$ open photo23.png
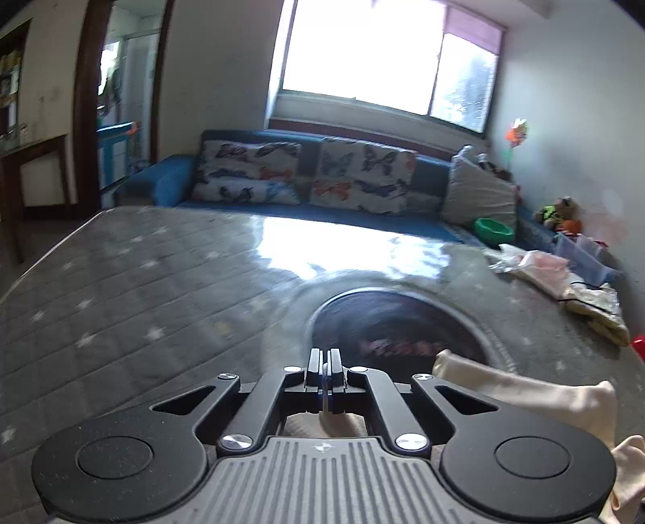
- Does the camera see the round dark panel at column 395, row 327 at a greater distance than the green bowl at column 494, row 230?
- No
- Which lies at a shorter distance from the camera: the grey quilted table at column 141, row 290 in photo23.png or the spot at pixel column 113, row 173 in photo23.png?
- I'd say the grey quilted table at column 141, row 290 in photo23.png.
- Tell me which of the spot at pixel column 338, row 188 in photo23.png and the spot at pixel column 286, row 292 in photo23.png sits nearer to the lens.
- I'd say the spot at pixel column 286, row 292 in photo23.png.
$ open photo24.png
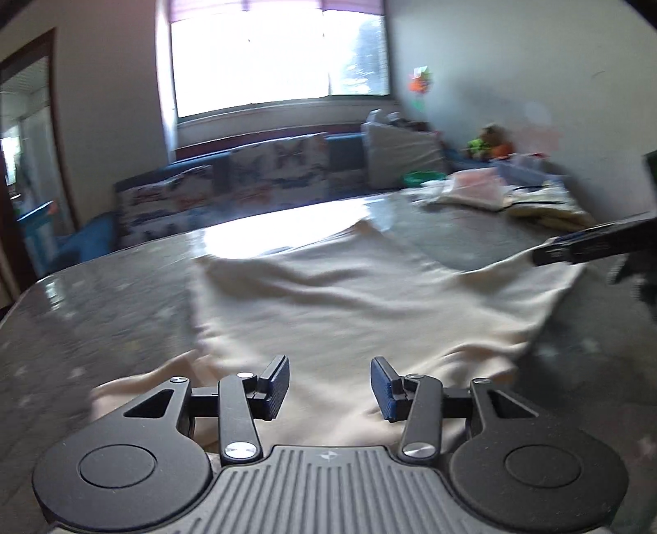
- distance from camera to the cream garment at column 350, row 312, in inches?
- 11.7 inches or so.
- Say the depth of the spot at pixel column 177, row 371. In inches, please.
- 8.6 inches from the camera.
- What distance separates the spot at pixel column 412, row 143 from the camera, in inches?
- That's 74.8 inches.
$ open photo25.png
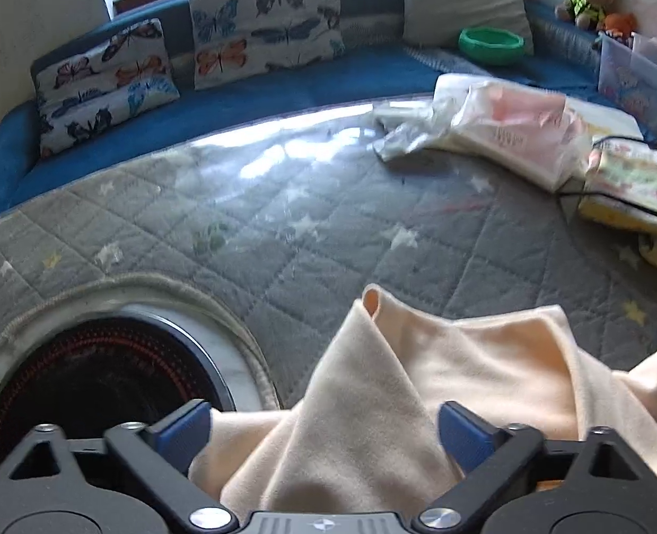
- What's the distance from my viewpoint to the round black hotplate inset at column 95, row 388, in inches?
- Looks like 9.0 inches.
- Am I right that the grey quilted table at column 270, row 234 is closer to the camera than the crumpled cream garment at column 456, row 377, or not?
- No
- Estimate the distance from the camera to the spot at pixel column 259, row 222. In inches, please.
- Estimated at 12.2 inches.
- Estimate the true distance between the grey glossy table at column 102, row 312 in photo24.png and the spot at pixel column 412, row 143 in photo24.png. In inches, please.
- approx 81.9 inches
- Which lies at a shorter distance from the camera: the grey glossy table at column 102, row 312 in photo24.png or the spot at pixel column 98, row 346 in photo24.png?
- Closer: the spot at pixel column 98, row 346 in photo24.png
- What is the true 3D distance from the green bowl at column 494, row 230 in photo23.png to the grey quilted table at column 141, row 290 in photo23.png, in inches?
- Approximately 76.3 inches.
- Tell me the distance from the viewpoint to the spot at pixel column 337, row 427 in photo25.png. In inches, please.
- Estimated at 6.2 inches.
